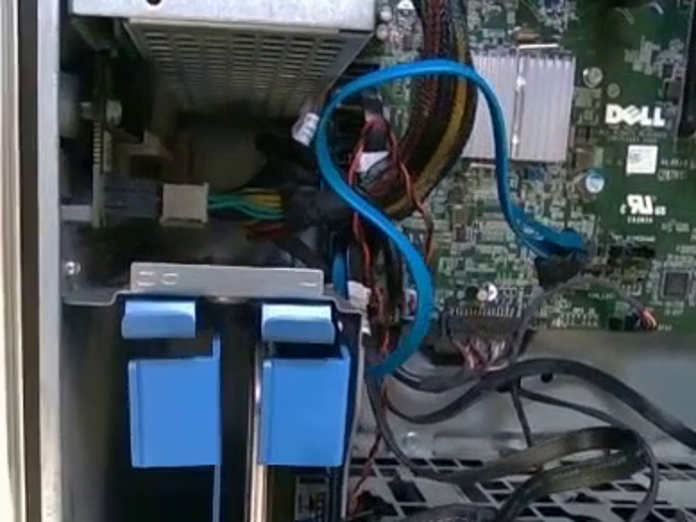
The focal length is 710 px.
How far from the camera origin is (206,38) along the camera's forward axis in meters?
0.159

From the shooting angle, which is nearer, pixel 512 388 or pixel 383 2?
pixel 383 2

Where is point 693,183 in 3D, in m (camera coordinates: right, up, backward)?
(0.148, 0.032, -0.328)

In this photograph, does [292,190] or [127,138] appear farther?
[292,190]

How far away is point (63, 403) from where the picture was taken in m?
0.147

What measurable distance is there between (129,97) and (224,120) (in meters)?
0.106

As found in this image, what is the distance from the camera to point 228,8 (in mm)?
148

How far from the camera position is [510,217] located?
29.5 cm

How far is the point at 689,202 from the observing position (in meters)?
0.329

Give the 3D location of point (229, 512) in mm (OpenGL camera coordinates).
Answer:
(-35, -74, -202)

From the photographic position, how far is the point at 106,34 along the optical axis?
15.8 cm

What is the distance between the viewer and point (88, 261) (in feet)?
0.528

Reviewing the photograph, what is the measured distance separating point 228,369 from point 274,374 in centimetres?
1.7

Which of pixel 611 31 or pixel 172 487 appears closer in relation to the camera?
pixel 172 487

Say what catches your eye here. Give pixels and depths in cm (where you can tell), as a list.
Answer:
- light-blue cable (387,226)
- disk (294,492): 17.2 cm
- green motherboard (661,161): 32.4 cm

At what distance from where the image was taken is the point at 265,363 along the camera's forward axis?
0.162 m

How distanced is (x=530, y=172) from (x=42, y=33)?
0.732ft

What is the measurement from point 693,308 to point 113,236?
0.265 meters
